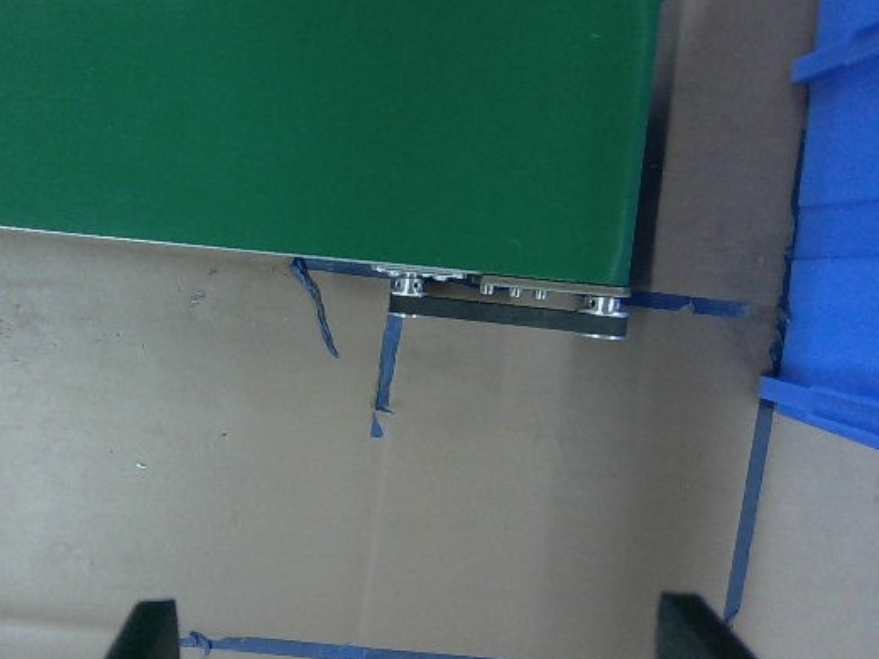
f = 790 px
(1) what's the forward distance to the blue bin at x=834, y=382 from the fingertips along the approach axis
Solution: 26.7 centimeters
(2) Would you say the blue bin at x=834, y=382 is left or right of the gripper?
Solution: right
